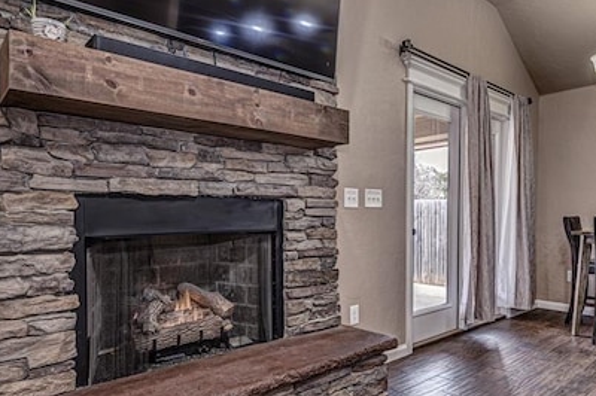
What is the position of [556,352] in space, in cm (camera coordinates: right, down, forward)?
(198, 118, 320)

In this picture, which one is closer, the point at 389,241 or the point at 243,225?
the point at 243,225

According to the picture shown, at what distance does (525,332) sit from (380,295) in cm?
168

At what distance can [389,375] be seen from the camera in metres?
2.81

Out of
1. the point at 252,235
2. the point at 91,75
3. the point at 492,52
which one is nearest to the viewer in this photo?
the point at 91,75

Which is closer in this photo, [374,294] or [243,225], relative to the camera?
[243,225]

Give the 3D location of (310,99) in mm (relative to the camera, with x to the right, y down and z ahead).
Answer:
(78, -542, 2480)

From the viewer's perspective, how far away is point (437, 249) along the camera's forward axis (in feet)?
12.2

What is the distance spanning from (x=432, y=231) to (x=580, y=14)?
2379 millimetres

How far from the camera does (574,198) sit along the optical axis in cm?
453

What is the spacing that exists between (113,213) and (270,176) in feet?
2.77

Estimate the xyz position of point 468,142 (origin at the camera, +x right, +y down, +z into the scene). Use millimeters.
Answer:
(1453, -470, 3690)

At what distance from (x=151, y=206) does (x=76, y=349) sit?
66 centimetres

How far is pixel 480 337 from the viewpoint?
3.65 m

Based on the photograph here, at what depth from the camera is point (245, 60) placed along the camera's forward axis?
241cm

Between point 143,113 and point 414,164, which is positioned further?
point 414,164

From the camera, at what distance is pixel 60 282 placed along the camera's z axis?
1.81 m

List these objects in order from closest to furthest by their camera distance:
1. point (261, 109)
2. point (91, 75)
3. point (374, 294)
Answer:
1. point (91, 75)
2. point (261, 109)
3. point (374, 294)

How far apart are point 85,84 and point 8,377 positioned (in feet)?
3.63

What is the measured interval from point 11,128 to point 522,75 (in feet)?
14.9

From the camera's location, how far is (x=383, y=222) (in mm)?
3091

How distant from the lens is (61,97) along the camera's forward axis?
5.31 ft

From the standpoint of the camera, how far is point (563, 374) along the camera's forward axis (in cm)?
274
